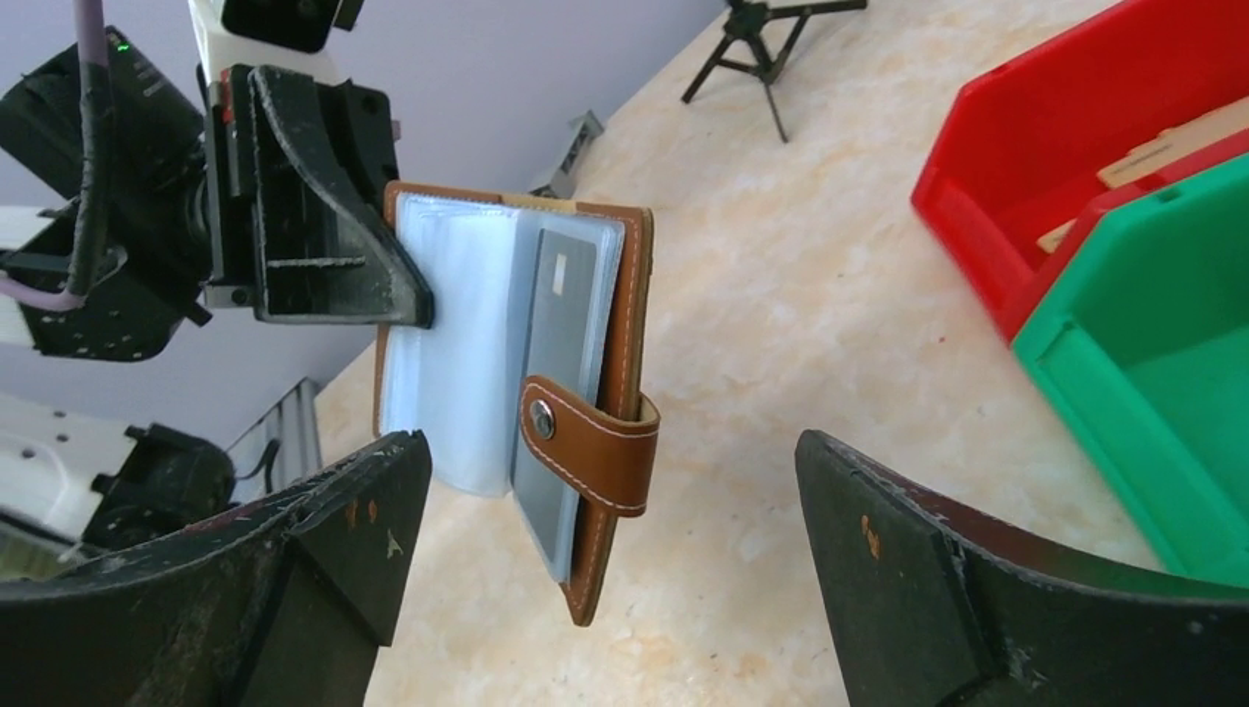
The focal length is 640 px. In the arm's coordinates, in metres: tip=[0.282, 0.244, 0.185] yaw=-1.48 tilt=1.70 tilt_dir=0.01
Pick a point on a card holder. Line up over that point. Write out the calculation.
Card holder: at (595, 448)
Going straight down, the gripper lands at: (607, 445)
Error right in the picture ≈ 0.003 m
Error up in the picture ≈ -0.008 m
Picture right, in the arm's axes = (cos(yaw), sin(yaw)) = (cos(-1.48), sin(-1.48)) = (0.091, -0.996)
Picture up, in the arm's axes = (-sin(yaw), cos(yaw)) = (0.996, 0.091)
Move = error right × picture right + error up × picture up = 0.003 × (0.091, -0.996) + (-0.008) × (0.996, 0.091) = (-0.008, -0.004) m
New position = tip + move = (0.282, 0.244) + (-0.008, -0.004) = (0.274, 0.240) m
Distance to move = √((-0.008)² + (-0.004)²) = 0.009 m
Lined up to begin with (within 0.02 m)? 0.009 < 0.02, so yes
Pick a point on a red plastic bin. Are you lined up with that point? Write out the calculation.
Red plastic bin: at (1146, 65)
Going straight down, the gripper lands at: (607, 445)
Error right in the picture ≈ 0.226 m
Error up in the picture ≈ 0.213 m
Picture right, in the arm's axes = (cos(yaw), sin(yaw)) = (cos(-1.48), sin(-1.48)) = (0.091, -0.996)
Picture up, in the arm's axes = (-sin(yaw), cos(yaw)) = (0.996, 0.091)
Move = error right × picture right + error up × picture up = 0.226 × (0.091, -0.996) + 0.213 × (0.996, 0.091) = (0.233, -0.206) m
New position = tip + move = (0.282, 0.244) + (0.233, -0.206) = (0.515, 0.038) m
Distance to move = √(0.233² + (-0.206)²) = 0.311 m
Lined up (within 0.02 m)? 0.311 ≥ 0.02, so no
